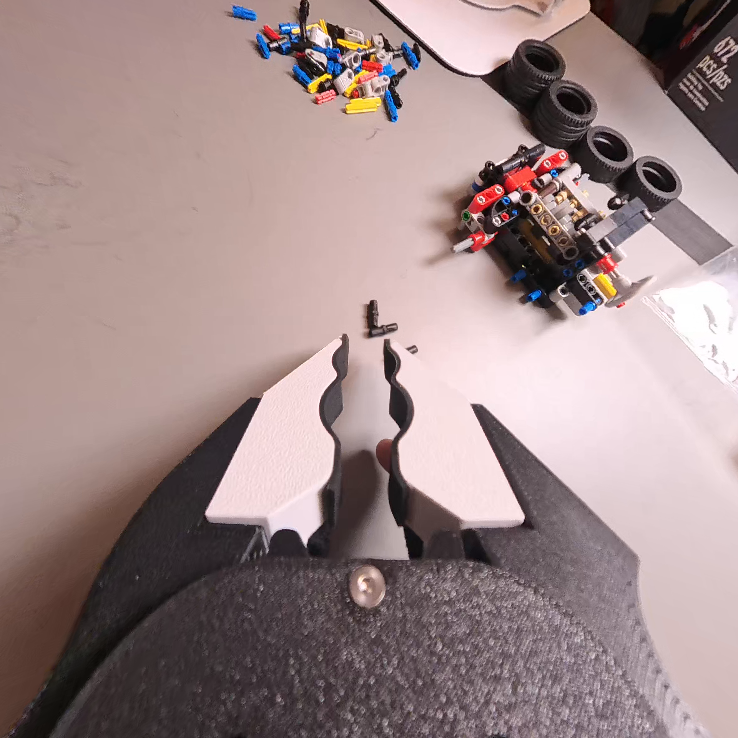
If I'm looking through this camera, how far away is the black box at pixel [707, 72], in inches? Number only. 10.8
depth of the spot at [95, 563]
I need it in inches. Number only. 4.9
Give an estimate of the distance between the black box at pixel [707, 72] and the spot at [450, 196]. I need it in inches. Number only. 11.3
